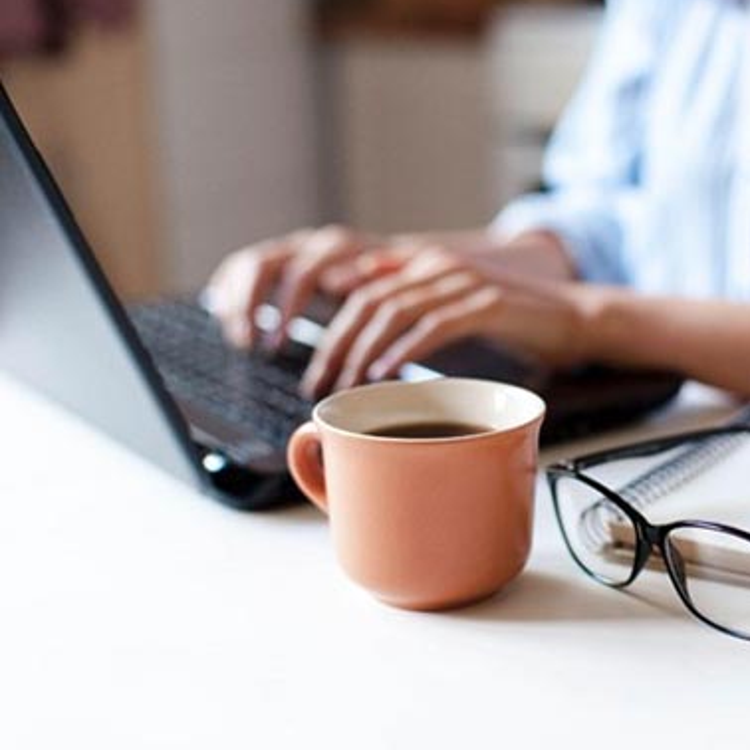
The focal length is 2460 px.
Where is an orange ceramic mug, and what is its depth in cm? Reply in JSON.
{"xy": [425, 487], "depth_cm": 95.5}
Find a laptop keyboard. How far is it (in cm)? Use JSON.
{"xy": [223, 374], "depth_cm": 126.0}
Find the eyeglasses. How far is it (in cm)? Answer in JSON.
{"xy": [705, 544], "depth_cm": 100.6}
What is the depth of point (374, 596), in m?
0.99
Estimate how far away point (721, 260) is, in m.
1.54
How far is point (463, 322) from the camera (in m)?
1.22
